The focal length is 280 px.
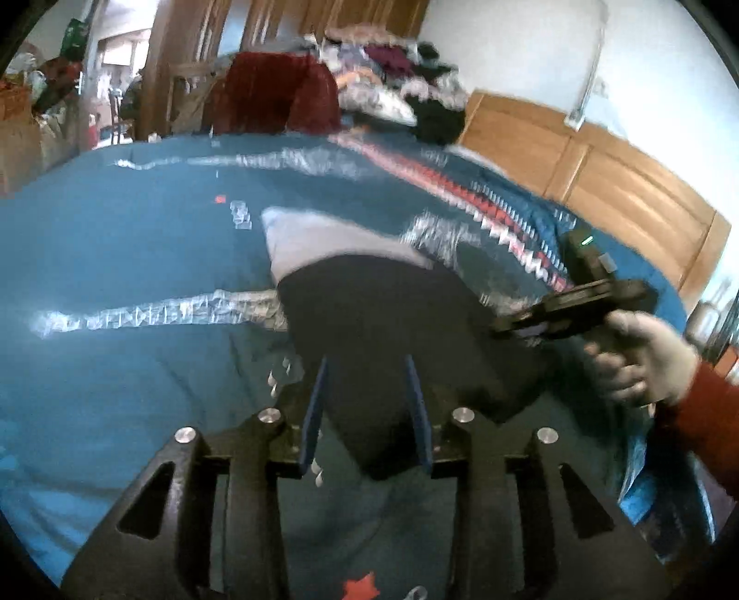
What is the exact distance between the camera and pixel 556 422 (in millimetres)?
239

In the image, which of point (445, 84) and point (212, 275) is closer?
point (212, 275)

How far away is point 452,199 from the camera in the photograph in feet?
2.161

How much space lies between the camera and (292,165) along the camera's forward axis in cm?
64.9

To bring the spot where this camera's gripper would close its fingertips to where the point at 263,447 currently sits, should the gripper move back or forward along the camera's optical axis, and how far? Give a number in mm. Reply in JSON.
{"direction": "back", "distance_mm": 65}

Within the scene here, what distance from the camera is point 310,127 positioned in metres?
1.087

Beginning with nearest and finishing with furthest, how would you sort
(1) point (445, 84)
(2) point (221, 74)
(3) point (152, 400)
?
(3) point (152, 400)
(2) point (221, 74)
(1) point (445, 84)

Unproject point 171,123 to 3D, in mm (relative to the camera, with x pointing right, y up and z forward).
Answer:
(-1037, 929, 1051)

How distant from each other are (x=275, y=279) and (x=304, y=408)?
0.233 meters

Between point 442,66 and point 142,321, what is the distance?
1756 millimetres

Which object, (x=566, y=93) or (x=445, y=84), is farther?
(x=445, y=84)

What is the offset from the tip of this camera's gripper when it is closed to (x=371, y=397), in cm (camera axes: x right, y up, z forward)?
(0.5, -4.3, 8.2)

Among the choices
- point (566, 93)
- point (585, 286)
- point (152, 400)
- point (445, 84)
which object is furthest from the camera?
point (445, 84)

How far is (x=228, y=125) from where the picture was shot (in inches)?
39.04

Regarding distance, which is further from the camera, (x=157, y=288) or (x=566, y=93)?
(x=566, y=93)

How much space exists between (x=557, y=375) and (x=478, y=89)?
145.4 centimetres

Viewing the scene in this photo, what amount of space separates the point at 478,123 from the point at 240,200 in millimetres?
1221

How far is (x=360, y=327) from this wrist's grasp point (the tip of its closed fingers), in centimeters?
13.2

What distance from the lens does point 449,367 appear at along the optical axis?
255 millimetres

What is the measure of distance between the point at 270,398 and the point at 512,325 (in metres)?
0.260

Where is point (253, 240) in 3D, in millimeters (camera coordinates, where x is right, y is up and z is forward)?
(-151, 77, 362)

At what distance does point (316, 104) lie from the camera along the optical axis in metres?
1.049

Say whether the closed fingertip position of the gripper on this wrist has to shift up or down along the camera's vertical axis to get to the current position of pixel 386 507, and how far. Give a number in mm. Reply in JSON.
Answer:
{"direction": "down", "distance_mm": 112}

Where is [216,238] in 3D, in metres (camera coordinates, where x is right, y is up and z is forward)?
(-0.201, 0.079, 0.344)

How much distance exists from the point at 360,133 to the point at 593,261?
4.088 ft

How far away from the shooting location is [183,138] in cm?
70.3

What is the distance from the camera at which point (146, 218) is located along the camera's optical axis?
1.086ft
